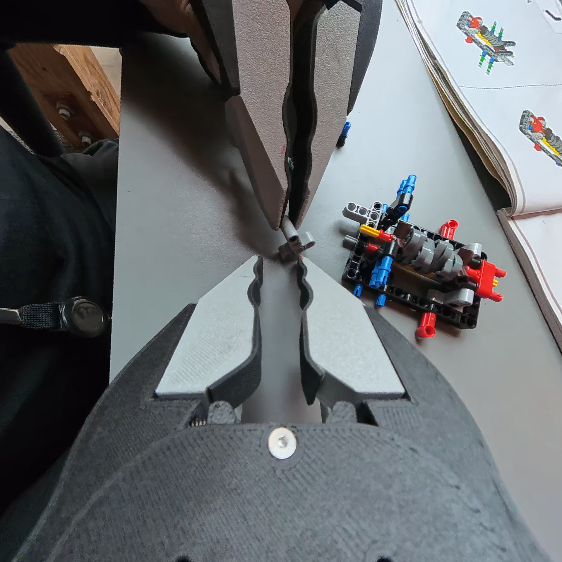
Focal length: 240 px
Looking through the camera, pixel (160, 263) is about 14.7cm away.
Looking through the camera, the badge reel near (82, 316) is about 16.7cm away.
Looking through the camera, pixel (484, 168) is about 19.5cm away.
